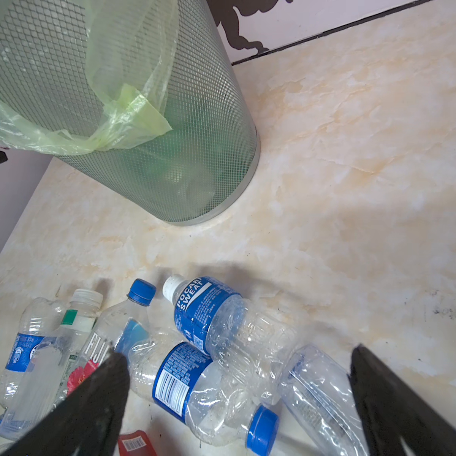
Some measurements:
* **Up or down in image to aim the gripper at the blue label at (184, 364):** down
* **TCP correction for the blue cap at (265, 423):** right 2.4 cm, down 15.3 cm
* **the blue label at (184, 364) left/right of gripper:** left
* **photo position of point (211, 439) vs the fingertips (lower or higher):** lower
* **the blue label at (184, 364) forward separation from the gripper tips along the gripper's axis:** 9.6 cm
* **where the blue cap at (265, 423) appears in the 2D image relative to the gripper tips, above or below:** below
